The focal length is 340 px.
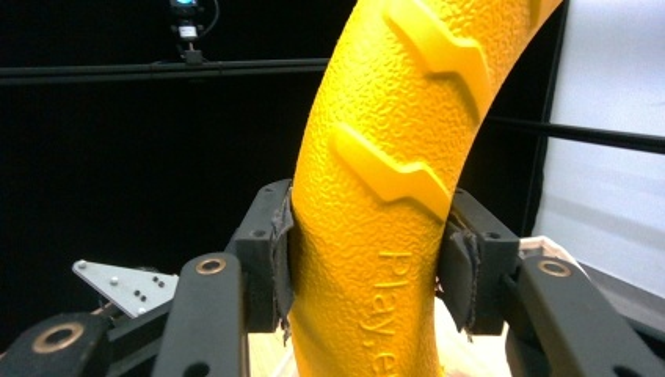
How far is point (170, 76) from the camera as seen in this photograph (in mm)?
992

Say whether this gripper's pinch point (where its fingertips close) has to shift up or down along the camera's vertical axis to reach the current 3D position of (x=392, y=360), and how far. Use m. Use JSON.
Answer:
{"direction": "down", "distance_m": 0.036}

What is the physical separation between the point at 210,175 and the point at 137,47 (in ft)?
1.424

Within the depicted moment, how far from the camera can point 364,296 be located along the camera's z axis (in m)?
0.080

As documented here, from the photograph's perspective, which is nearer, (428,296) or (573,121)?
(428,296)

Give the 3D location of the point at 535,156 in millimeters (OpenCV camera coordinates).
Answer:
(757, -118, 1260)

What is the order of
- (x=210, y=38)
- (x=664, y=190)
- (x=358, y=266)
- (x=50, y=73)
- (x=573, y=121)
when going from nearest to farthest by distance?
(x=358, y=266)
(x=50, y=73)
(x=210, y=38)
(x=664, y=190)
(x=573, y=121)

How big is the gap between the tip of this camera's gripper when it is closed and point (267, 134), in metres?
1.165

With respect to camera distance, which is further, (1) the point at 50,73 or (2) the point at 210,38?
(2) the point at 210,38

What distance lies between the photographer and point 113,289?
271mm

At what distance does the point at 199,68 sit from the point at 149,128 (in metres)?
0.240

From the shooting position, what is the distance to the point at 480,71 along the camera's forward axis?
6.9cm

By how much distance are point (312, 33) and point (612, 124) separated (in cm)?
118.0

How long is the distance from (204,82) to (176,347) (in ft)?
3.819

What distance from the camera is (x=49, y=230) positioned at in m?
0.994

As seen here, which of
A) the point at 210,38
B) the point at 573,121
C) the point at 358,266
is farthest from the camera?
the point at 573,121

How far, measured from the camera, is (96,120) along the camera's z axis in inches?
38.32

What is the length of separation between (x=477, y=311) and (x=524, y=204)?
144.9 cm

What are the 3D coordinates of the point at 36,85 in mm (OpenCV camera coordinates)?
(-767, -266, 880)

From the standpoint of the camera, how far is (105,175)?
102.2cm

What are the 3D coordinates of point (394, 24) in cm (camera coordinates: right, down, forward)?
(1.2, -3.2, 6.7)

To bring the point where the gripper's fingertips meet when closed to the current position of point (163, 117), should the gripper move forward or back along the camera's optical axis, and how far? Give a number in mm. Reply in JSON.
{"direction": "forward", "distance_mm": 942}

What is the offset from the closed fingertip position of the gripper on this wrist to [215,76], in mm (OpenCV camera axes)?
(-368, -352, 939)

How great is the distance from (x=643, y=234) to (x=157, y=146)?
1771 mm

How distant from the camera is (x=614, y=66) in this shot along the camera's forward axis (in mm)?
1243

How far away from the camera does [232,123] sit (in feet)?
3.811

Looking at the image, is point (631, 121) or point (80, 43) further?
point (631, 121)
